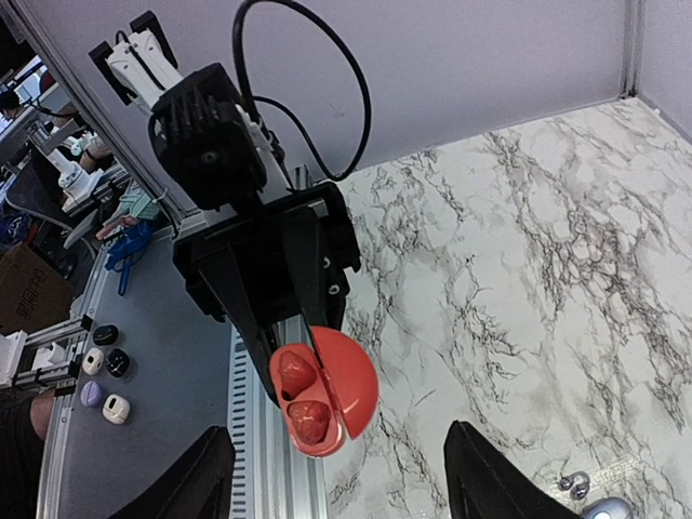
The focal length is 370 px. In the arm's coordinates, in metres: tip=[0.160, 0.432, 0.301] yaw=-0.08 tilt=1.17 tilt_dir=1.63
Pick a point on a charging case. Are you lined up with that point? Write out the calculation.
Charging case: at (344, 386)
Where the gripper would land, going straight down: (433, 491)
Gap right in the image ≈ -0.005 m
Gap up in the image ≈ 0.027 m
Image right, in the arm's axes = (cos(yaw), sin(yaw)) = (cos(-0.08), sin(-0.08)) = (0.997, -0.080)
Image up, in the arm's axes = (-sin(yaw), cos(yaw)) = (0.080, 0.997)
Move = gap right · image right + gap up · image up = -0.005 · (0.997, -0.080) + 0.027 · (0.080, 0.997) = (-0.003, 0.027) m
Goal = tip + move = (0.160, 0.432) + (-0.003, 0.027) = (0.157, 0.459) m
Length of the move = √((-0.003)² + 0.027²) = 0.027 m
Lined up (within 0.02 m)? 0.027 ≥ 0.02, so no
